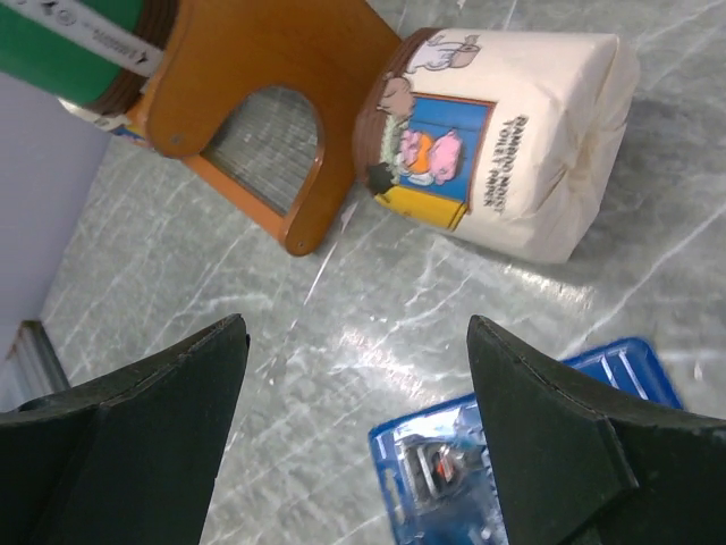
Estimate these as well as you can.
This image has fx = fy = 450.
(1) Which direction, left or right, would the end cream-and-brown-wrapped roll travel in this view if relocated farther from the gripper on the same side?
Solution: right
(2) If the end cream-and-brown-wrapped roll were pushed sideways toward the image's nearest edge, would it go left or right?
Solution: right
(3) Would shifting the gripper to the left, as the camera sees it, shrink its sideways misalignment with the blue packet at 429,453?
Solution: no
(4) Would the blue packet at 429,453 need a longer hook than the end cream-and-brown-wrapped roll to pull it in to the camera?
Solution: yes
